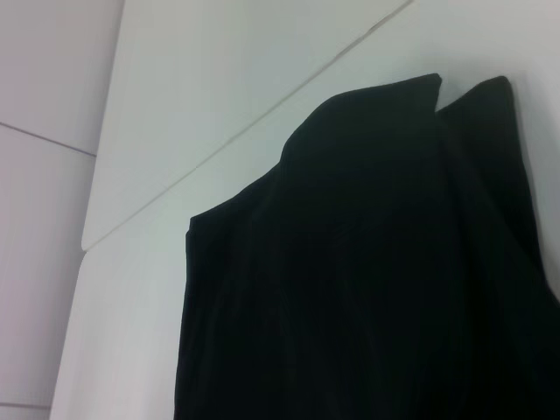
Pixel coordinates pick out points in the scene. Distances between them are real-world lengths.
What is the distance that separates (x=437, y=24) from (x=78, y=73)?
73.2 centimetres

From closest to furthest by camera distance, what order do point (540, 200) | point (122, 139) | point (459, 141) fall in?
point (540, 200) → point (459, 141) → point (122, 139)

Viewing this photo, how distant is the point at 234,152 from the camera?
0.469 m

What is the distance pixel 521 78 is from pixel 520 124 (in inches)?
0.95

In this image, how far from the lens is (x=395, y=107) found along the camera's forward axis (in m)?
0.298

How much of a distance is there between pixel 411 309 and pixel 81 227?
0.693 metres

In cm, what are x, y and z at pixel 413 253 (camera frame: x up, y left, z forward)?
(-2.1, -6.4, 26.4)

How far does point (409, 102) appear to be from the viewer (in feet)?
0.962

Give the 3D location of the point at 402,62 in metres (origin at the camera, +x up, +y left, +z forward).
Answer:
(0.091, -0.071, 0.323)

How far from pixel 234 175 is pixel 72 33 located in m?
0.600

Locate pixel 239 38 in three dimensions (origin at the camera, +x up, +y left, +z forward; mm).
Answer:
(172, 45, 527)

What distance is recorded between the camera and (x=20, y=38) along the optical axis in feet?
2.740

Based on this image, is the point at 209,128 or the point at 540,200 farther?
the point at 209,128

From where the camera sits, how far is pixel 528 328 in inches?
8.31

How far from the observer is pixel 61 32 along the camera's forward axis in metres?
0.881

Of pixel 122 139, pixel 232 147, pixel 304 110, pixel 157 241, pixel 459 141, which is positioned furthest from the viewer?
pixel 122 139

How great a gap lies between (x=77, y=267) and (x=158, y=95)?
31.4 centimetres

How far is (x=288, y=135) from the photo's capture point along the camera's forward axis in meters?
0.406

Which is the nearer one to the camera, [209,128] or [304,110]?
[304,110]

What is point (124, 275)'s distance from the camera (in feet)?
1.998

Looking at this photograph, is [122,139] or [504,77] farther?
[122,139]

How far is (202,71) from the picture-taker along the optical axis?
0.581 meters

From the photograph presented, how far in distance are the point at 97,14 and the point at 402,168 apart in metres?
0.822
